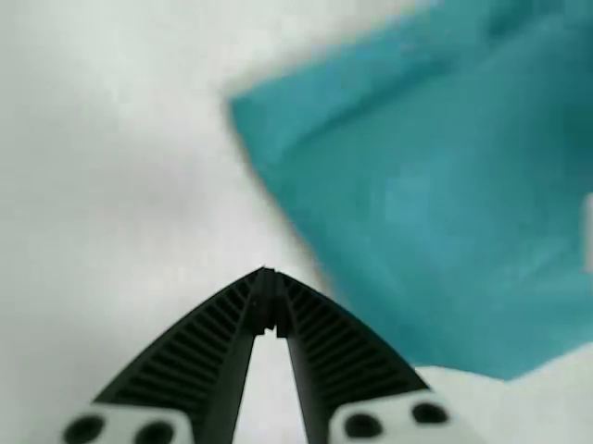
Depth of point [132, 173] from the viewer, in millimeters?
176
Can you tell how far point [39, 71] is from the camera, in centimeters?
17.0
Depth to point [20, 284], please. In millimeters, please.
192
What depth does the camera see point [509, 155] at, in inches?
6.5
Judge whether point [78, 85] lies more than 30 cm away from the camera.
Nope
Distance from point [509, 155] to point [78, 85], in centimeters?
17.4
